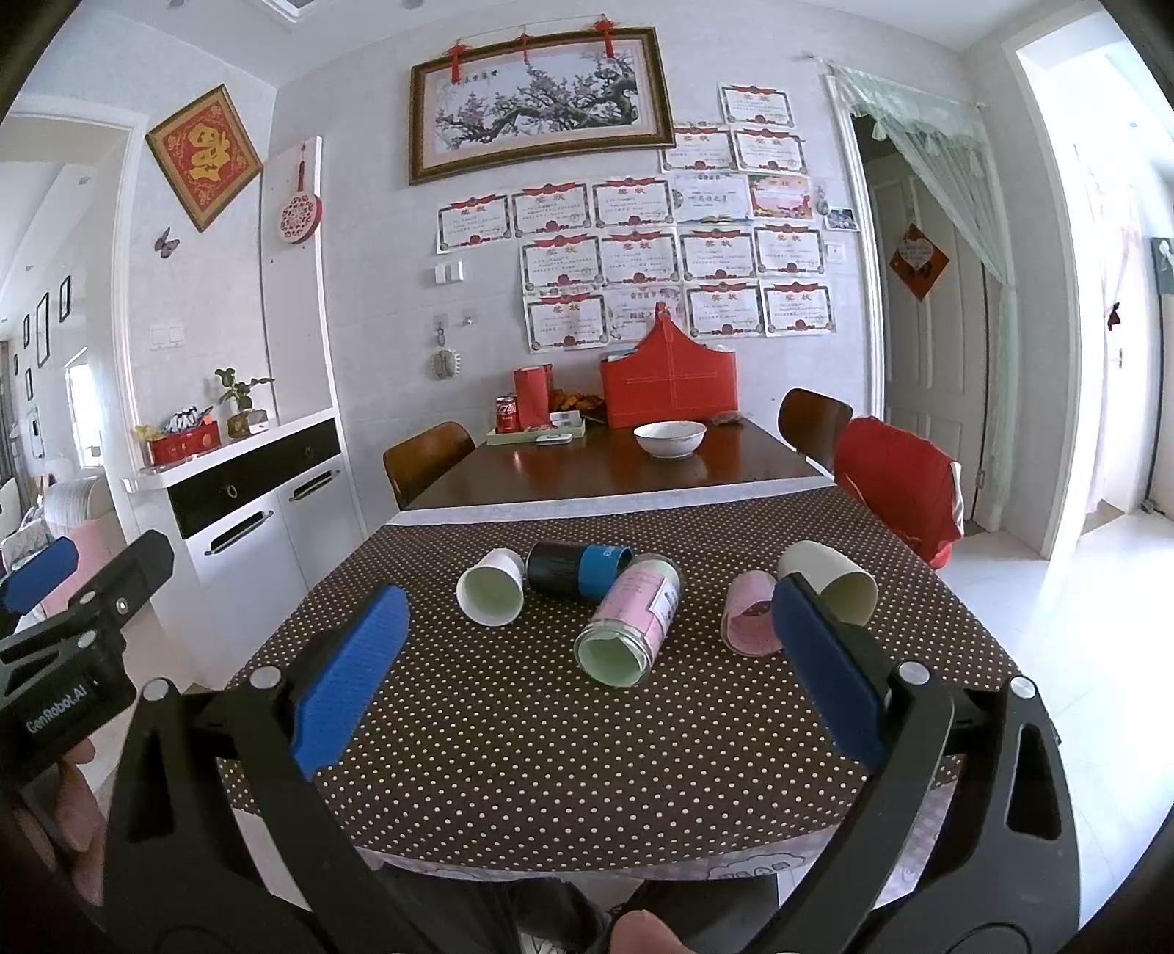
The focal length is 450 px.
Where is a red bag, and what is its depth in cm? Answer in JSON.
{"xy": [668, 382], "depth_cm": 134.9}
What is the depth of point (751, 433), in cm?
117.3
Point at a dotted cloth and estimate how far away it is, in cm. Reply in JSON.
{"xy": [513, 734], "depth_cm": 31.5}
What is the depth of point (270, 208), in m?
1.41
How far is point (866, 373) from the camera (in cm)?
149.1
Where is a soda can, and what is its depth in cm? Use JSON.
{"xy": [507, 414], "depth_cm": 142.2}
